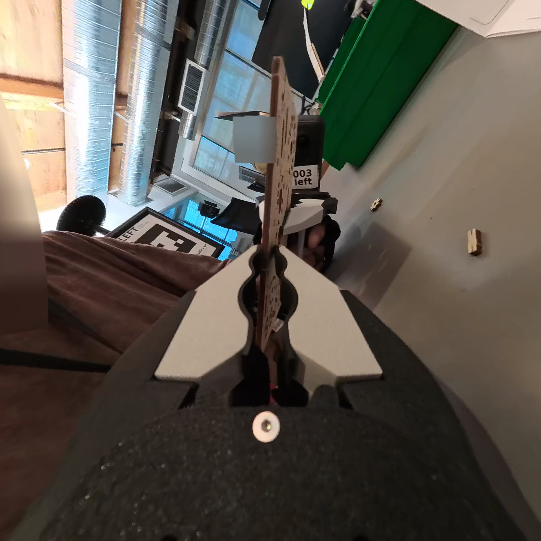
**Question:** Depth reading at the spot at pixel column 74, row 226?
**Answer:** About 155 cm.

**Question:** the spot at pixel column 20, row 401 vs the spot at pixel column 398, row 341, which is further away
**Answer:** Farther: the spot at pixel column 20, row 401

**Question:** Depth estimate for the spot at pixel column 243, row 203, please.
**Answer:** I'd say 164 cm.

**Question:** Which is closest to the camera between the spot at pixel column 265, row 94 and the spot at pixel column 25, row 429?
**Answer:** The spot at pixel column 25, row 429 is in front.

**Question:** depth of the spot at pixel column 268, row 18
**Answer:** Around 281 cm.

